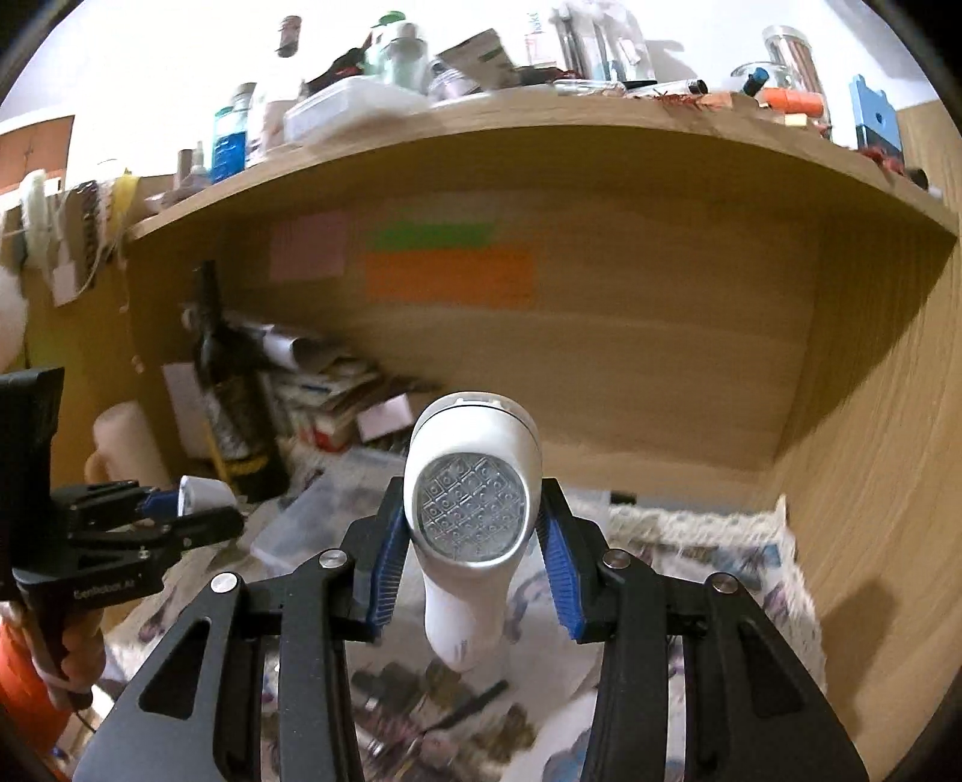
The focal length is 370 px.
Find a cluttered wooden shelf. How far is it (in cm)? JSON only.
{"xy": [542, 139], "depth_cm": 15.2}
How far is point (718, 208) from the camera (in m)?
0.266
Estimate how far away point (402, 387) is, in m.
0.424
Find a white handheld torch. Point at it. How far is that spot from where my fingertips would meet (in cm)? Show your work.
Where the fingertips would meet: at (474, 501), depth ≈ 12.9 cm
White handheld torch: at (472, 518), depth ≈ 9.9 cm
Ahead = object depth − fingertip depth = 9.9 − 12.9 = -3.0 cm
Right of the fingertips ≈ -0.1 cm
Down from the fingertips ≈ -0.4 cm
Total distance = √(ahead² + right² + down²) = √((-3.0)² + (-0.1)² + (-0.4)²) = 3.0 cm
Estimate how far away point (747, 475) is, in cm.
35.7
